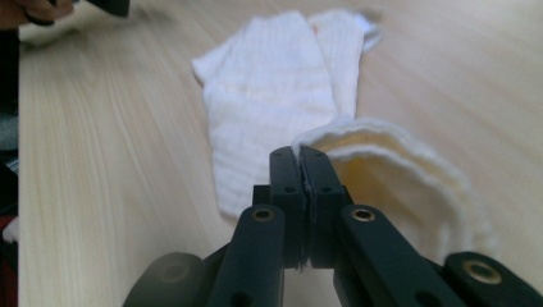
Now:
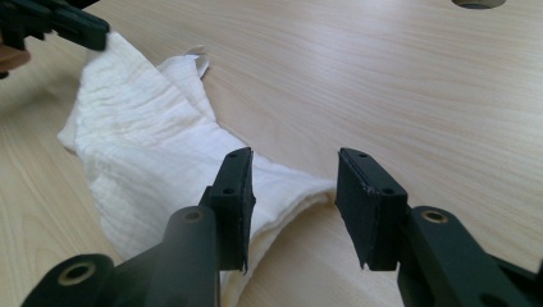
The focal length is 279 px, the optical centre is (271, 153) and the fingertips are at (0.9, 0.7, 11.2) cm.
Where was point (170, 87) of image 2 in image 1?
[321, 67]
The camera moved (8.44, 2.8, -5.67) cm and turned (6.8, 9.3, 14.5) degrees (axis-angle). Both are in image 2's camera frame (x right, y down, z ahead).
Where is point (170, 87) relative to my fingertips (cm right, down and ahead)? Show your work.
Same point in image 1: (321, 67)
Lens distortion: small
Without the rotation = (321, 67) rotated by (-6.8, -9.3, -14.5) degrees = (257, 99)
Disparity in x = 257 − 170 = 87 px
Pixels from centre = 257 − 271 = -14 px
Depth = (focal length × move right − pixels from centre × move ahead) ÷ disparity = (279 × 8.44 − (-14) × (-5.67)) ÷ 87 = (2354.76 − 79.38) ÷ 87 = 2275.38 ÷ 87 = 26.2 cm
Right of the camera = (x − centre x) × depth ÷ focal length = (170 − 271) × 26.2 ÷ 279 = -9.5 cm
Down from the camera = (y − centre y) × depth ÷ focal length = (87 − 153) × 26.2 ÷ 279 = -6.2 cm
Offset = (right, down, depth) − fingertips = (-9.5, -6.2, 26.2) − (0.9, 0.7, 11.2) = (-10.4, -6.9, 15.0) cm
If I closed now, would that point be between the fingertips? no
